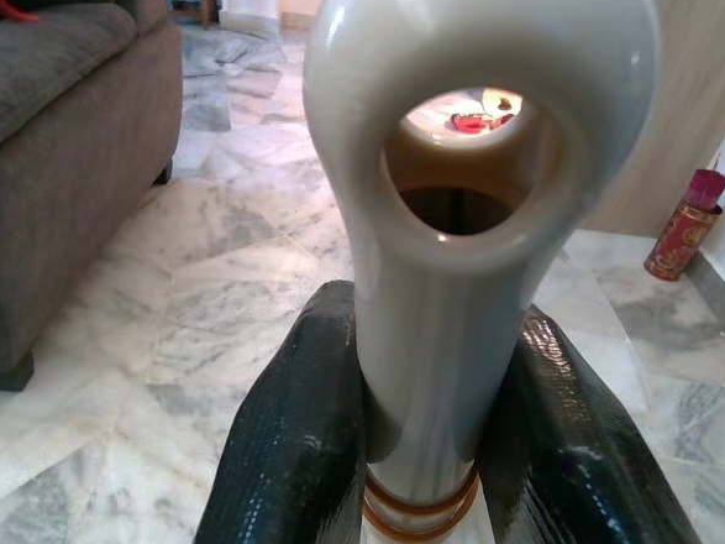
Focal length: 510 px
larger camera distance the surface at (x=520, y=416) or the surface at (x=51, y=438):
surface at (x=51, y=438)
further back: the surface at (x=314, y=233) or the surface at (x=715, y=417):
surface at (x=314, y=233)
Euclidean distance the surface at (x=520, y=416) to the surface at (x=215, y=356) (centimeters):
100
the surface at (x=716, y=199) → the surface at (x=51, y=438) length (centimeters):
153
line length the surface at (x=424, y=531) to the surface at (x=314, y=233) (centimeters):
129
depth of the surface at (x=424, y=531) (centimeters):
9
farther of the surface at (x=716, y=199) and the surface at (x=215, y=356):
surface at (x=716, y=199)
